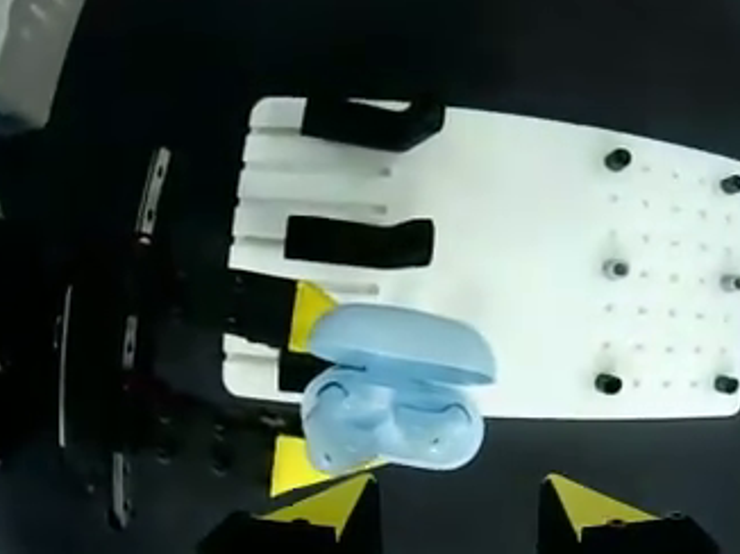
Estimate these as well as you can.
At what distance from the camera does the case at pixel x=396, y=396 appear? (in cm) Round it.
The case at pixel x=396, y=396 sits about 12 cm away.
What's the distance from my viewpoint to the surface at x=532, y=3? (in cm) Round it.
It's roughly 25 cm from the lens.
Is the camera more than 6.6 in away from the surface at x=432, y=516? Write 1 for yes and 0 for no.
1
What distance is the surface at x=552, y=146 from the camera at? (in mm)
It's 236 mm away.
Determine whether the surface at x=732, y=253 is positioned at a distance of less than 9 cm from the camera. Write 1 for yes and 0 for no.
0
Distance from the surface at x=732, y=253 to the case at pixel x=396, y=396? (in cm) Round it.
I'd say 23 cm.
